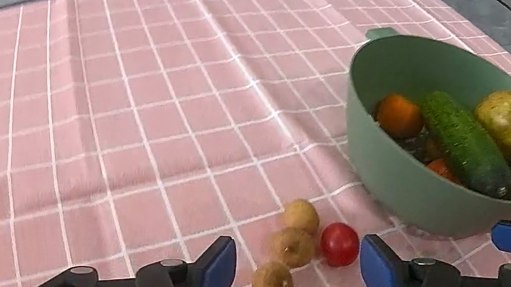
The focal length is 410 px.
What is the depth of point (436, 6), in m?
0.674
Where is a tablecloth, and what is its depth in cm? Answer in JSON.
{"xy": [74, 120], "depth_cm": 32.1}
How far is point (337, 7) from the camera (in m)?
0.570
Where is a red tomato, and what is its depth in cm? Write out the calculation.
Position in the image: (338, 243)
Opposite edges: (339, 222), (339, 267)
Apparent size = 267 − 222 = 45 px
Actual size ≈ 3.1 cm
Distance from the camera = focal length × actual size ÷ apparent size = 410 × 3.1 ÷ 45 = 28.2 cm
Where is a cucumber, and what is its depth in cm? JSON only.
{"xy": [464, 142], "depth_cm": 26.9}
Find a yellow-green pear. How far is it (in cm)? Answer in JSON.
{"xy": [509, 124], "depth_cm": 30.8}
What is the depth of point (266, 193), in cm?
31.3
